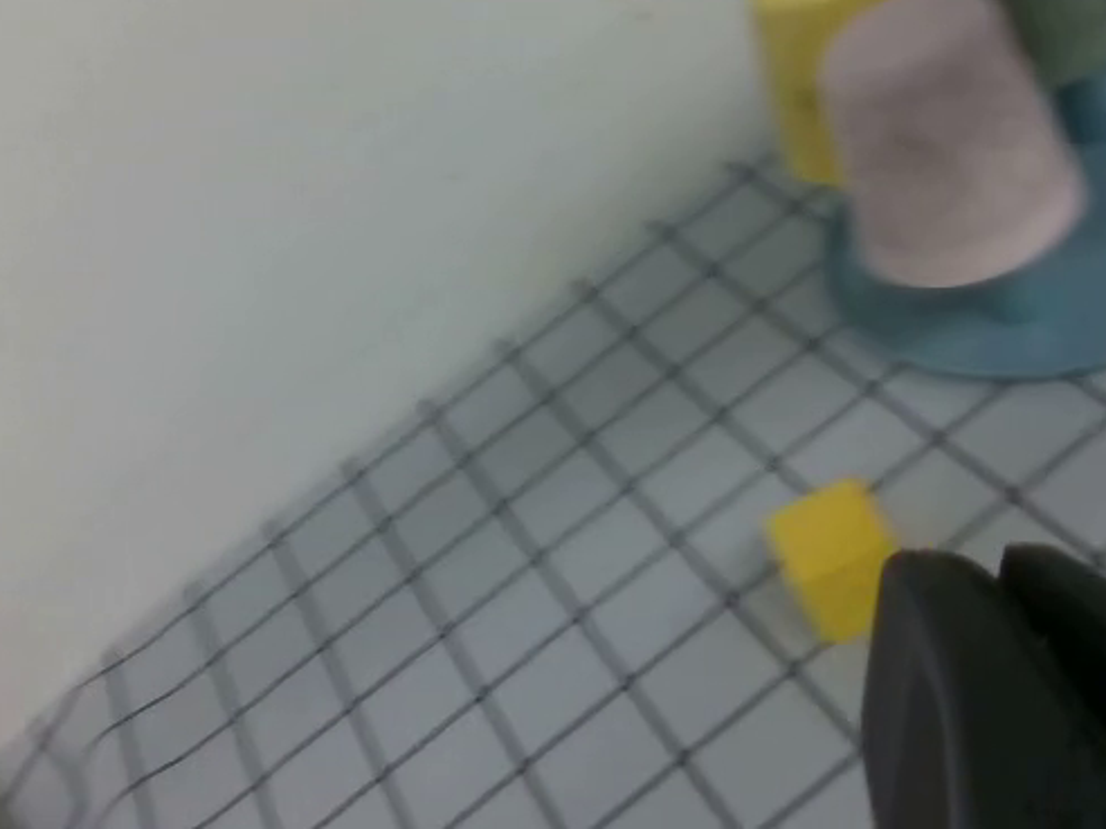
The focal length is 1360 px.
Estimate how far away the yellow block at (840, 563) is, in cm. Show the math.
True span ~ 3.8 cm
Edges: (792, 587), (891, 538)
Span in pixels = sqrt((891 - 792)**2 + (587 - 538)**2) = 110 px
Depth = focal length * true span / span in pixels = 1360 * 3.8 / 110 = 47.0 cm
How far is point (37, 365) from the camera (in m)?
0.637
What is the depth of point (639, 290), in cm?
71.1
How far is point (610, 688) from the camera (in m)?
0.537
